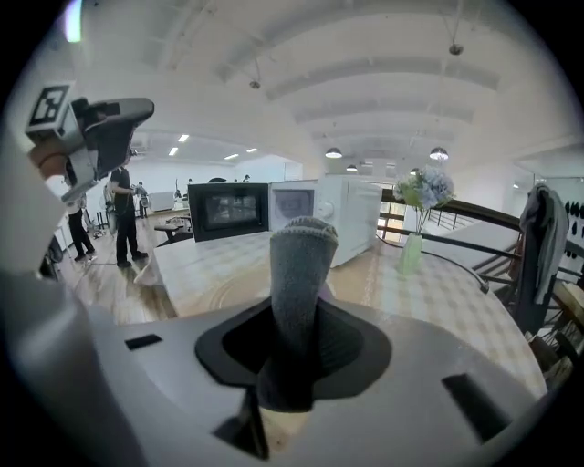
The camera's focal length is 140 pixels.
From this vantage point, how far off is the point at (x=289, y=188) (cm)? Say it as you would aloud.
fifty-one centimetres
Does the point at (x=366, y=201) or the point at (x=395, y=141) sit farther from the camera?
the point at (x=395, y=141)
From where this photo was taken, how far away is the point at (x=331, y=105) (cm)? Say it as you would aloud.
three hundred ten centimetres
